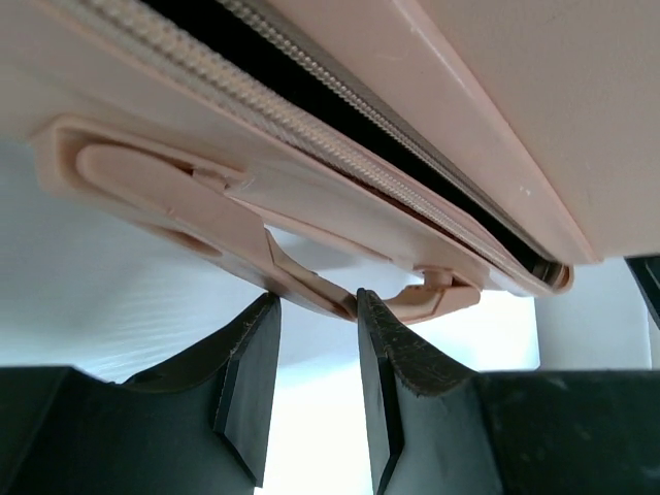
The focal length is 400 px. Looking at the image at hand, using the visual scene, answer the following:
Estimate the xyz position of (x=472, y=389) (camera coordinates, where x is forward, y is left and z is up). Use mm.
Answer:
(33, -11, -11)

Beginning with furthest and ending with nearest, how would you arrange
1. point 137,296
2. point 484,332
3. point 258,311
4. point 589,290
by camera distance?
point 589,290 > point 484,332 > point 137,296 > point 258,311

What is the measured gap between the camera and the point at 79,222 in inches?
5.68

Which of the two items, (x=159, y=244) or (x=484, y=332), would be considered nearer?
(x=159, y=244)

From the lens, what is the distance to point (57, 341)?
136mm

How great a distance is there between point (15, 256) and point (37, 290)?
13 millimetres

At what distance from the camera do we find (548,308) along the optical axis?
25.51 inches

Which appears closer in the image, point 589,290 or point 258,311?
point 258,311

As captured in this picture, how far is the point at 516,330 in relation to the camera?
54.1 cm

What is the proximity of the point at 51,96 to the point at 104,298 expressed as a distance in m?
0.086

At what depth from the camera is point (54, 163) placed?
3.44 inches

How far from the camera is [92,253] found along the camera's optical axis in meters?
0.147

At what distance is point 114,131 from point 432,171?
9.4 centimetres

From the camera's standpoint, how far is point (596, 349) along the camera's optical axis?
2.008 ft

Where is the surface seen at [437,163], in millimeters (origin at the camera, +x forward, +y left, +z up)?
(131, -34, 29)

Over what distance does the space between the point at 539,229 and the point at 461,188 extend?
6.0 centimetres

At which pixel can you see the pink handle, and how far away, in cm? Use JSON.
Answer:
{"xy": [156, 180], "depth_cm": 10.0}

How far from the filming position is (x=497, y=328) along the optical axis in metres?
0.483
